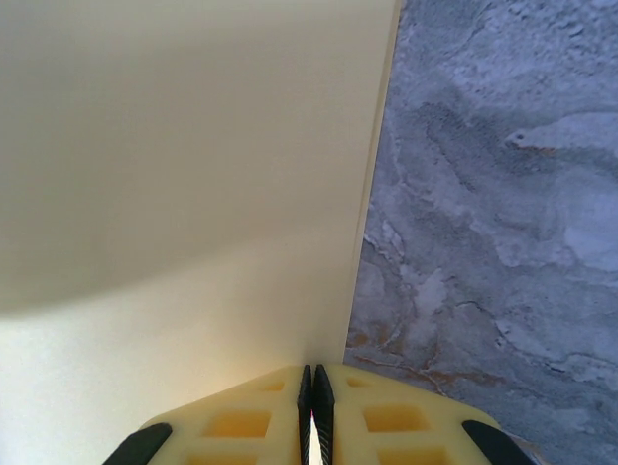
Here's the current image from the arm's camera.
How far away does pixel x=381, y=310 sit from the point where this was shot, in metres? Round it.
~0.08 metres
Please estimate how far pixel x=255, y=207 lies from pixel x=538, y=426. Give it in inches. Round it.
~3 inches
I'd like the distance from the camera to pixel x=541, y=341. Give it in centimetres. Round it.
~7 centimetres
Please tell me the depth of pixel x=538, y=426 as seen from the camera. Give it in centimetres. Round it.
~8 centimetres
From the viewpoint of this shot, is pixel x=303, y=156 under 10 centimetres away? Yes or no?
yes
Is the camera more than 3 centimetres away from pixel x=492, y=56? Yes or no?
yes
